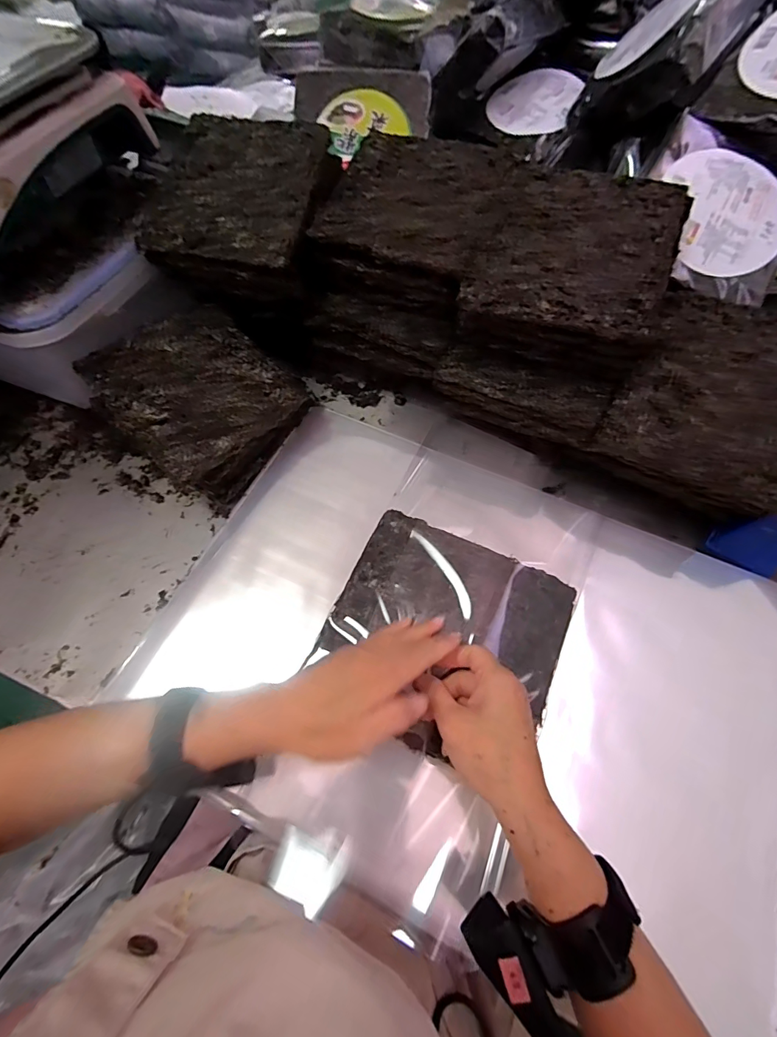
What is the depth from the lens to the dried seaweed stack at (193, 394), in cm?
52.1
